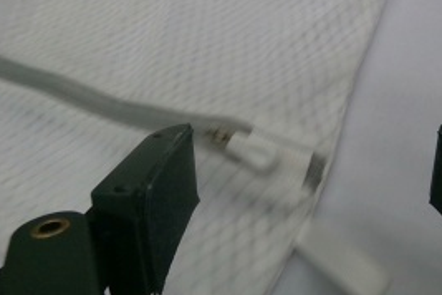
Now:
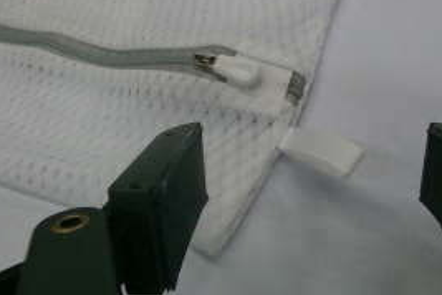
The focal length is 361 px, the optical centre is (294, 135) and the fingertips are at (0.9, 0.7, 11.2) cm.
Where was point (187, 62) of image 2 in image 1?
[199, 132]
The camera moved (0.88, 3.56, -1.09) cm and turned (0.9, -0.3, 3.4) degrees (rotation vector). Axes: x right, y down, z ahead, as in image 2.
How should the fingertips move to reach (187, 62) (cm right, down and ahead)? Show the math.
Same point in image 1: (199, 132)
Lens distortion: small
Corrected for the turn = (199, 132) rotated by (-0.9, 0.3, -3.4) degrees = (201, 143)
Parallax in y = 143 - 62 = 81 px
Pixels from centre = 143 - 135 = 8 px
Depth = (focal length · move down - pixels from centre · move ahead) / parallax = (361 · 3.56 - 8 · (-1.09)) / 81 = (1285.16 - (-8.72)) / 81 = 1293.88 / 81 = 16.0 cm
Right of the camera = (x - centre x) · depth / focal length = (187 - 294) · 16.0 / 361 = -4.7 cm
Down from the camera = (y - centre y) · depth / focal length = (62 - 135) · 16.0 / 361 = -3.2 cm
From the fingertips = (right, down, depth) - fingertips = (-4.7, -3.2, 16.0) - (0.9, 0.7, 11.2) = (-5.6, -3.9, 4.8) cm
Between the fingers? no
